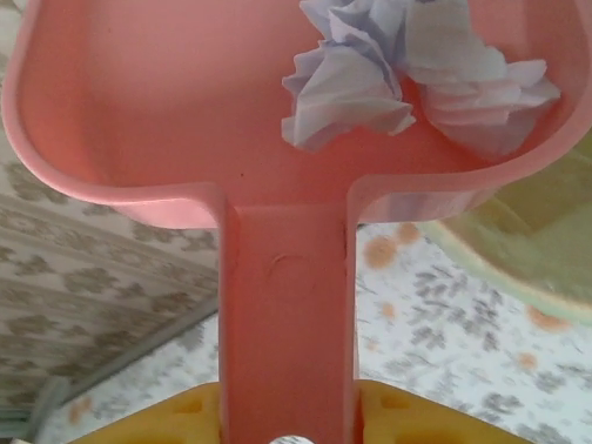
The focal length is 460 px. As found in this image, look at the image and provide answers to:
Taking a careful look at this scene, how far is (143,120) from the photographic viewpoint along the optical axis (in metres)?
0.13

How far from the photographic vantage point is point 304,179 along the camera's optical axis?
0.13 metres

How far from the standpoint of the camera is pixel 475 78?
0.387ft

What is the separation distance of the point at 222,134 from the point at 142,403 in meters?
0.66

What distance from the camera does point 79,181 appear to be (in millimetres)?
95

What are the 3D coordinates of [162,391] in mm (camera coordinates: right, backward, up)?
(-196, -661, -249)

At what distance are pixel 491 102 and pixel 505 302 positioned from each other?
0.36 meters

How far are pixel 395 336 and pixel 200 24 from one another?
411mm

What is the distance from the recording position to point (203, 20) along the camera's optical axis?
13.9 centimetres

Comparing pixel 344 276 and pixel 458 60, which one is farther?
pixel 458 60

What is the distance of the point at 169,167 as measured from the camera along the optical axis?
12.9 cm

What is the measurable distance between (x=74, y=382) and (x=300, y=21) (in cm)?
84.9

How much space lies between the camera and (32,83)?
0.367 ft

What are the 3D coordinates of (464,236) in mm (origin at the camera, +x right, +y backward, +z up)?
(61, -168, -5)

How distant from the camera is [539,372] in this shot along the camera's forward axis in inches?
15.61

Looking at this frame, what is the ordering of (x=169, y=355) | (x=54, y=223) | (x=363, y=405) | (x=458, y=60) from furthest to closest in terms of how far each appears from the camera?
(x=169, y=355) > (x=54, y=223) > (x=458, y=60) > (x=363, y=405)

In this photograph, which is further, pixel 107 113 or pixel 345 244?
pixel 107 113
